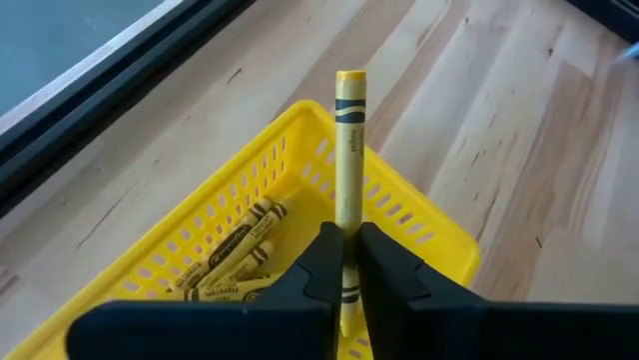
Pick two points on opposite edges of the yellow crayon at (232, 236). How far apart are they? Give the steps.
Physical size ≈ 6.5 cm
Edges: (177, 289), (271, 200)
Apparent size = √((271 - 177)² + (289 - 200)²) = 129 px
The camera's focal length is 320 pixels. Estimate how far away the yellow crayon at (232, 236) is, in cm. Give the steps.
Depth = focal length × physical size / apparent size = 320 × 6.5 / 129 = 16.1 cm
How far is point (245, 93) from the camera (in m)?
0.217
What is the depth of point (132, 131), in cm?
19.1
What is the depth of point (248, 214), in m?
0.178
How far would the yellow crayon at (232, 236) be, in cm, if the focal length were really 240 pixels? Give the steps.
Depth = focal length × physical size / apparent size = 240 × 6.5 / 129 = 12.1 cm
